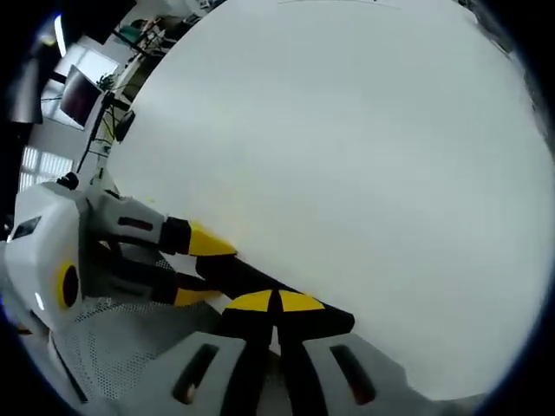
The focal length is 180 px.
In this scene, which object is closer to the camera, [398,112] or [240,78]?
[398,112]

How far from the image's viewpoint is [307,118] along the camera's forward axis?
0.15 meters

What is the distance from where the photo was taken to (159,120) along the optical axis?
269 millimetres

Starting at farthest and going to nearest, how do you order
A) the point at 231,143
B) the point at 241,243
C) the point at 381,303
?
the point at 231,143
the point at 241,243
the point at 381,303

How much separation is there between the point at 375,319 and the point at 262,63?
12.01 inches

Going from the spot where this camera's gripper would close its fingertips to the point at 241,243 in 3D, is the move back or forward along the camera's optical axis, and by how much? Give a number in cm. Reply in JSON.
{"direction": "forward", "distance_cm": 3.3}

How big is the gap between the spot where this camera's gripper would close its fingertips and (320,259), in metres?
0.03

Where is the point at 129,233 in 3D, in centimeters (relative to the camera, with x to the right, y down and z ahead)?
(-9.7, 1.7, 9.2)

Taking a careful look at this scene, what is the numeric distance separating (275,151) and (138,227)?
0.13 meters

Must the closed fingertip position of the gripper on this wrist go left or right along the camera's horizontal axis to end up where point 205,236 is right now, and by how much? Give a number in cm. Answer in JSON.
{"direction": "left", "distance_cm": 6.4}

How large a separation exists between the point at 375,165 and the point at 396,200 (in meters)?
0.03

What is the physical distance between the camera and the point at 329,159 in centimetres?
14.0

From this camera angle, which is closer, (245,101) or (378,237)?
(378,237)

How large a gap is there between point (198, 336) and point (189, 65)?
1.495ft

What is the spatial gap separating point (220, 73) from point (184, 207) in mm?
211

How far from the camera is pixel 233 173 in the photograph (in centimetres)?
17.5

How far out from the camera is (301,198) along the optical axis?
5.72 inches

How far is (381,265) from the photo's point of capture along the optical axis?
0.11 m

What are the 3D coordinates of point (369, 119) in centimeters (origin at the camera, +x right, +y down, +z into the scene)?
(8.0, -7.7, 12.9)

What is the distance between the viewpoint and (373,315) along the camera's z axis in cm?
11.0

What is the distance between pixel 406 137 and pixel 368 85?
65mm

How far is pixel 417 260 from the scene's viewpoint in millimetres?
103

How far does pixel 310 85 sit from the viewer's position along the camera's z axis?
15.5 cm

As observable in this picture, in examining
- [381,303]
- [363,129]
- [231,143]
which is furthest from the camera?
[231,143]

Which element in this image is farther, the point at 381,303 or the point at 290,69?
the point at 290,69

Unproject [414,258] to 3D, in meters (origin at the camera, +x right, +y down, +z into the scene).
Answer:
(0.103, 0.037, 0.104)

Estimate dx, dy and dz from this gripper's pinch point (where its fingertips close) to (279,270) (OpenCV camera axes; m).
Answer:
(-0.008, -0.004, 0.017)
